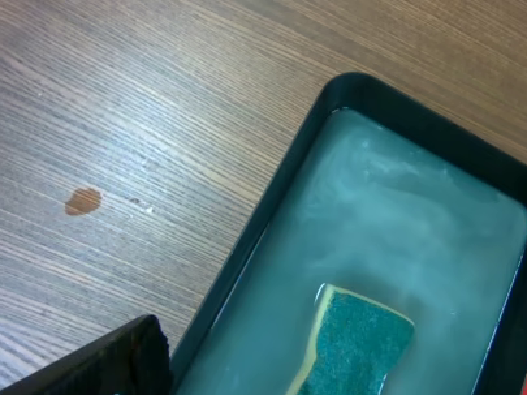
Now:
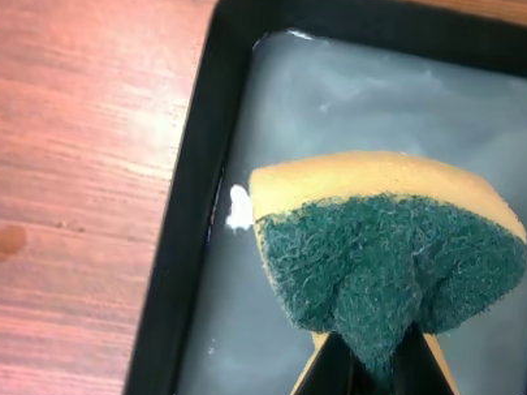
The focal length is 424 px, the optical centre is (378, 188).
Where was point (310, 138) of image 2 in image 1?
[351, 192]
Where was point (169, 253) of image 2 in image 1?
[238, 247]
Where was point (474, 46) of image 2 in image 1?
[483, 164]
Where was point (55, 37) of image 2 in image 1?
[177, 56]
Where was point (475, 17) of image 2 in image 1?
[493, 147]
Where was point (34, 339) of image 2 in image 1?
[79, 288]
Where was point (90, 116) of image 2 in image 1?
[186, 123]
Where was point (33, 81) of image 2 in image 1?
[149, 83]
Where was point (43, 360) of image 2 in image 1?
[80, 308]
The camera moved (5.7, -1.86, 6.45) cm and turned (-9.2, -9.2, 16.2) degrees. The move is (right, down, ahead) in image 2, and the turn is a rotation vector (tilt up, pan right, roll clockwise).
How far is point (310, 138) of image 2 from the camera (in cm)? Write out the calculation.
In image 1: (351, 192)
Lens distortion: small
With the camera's turn undone = (351, 192) rotated by (9.2, 9.2, -16.2) degrees = (411, 122)
Disparity in x = 411 - 310 = 101 px
Pixels from centre = 411 - 378 = 33 px
Depth = (focal length * move right - pixels from centre * move ahead) / disparity = (424 * 5.7 - 33 * 6.45) / 101 = (2416.8 - 212.85) / 101 = 2203.95 / 101 = 21.8 cm
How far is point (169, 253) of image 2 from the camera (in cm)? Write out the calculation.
In image 1: (238, 247)
Lens distortion: small
With the camera's turn undone = (238, 247) rotated by (9.2, 9.2, -16.2) degrees = (322, 204)
Disparity in x = 322 - 169 = 153 px
Pixels from centre = 322 - 378 = -56 px
Depth = (focal length * move right - pixels from centre * move ahead) / disparity = (424 * 5.7 - (-56) * 6.45) / 153 = (2416.8 - (-361.2)) / 153 = 2778 / 153 = 18.2 cm
